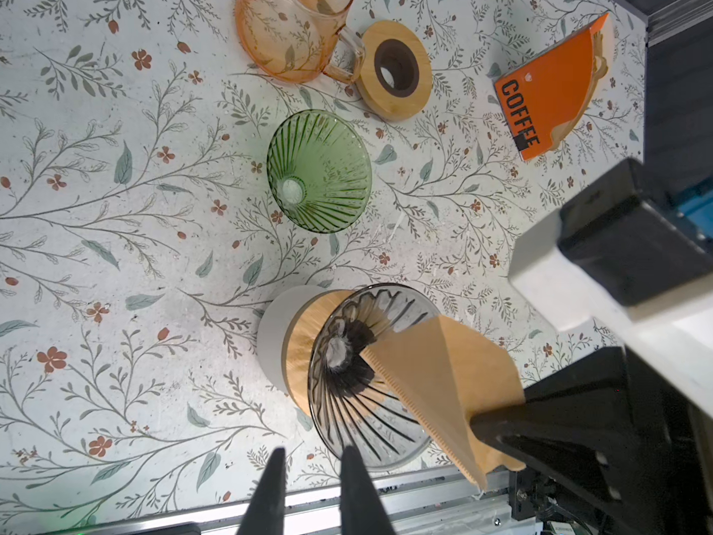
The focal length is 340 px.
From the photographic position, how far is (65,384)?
0.811ft

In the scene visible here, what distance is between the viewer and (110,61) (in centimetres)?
27.1

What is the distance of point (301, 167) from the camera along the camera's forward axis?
335 millimetres

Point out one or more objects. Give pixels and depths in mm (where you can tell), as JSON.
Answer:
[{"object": "green ribbed glass cone", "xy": [318, 171]}, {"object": "orange glass cup", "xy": [289, 25]}, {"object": "orange filter holder", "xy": [547, 88], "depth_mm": 466}, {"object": "wooden ring", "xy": [395, 70]}]

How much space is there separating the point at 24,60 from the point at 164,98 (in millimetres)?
102

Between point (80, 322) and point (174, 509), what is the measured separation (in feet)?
0.58

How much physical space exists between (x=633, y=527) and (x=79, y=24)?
0.47 m

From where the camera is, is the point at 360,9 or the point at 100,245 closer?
the point at 100,245

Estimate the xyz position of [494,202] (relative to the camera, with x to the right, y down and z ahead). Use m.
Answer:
(0.186, -0.083, 0.504)

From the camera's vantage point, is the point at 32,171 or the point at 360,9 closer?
the point at 32,171

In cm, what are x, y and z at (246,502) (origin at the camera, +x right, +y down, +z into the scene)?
(-10.8, 21.3, 31.8)

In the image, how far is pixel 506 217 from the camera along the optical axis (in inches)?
20.28

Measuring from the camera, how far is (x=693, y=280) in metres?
0.11

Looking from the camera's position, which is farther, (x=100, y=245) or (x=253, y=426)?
(x=253, y=426)

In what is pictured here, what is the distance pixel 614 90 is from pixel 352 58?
1.724 ft

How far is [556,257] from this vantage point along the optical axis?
121 mm

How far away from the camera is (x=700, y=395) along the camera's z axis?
119mm

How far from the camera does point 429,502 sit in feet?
1.41
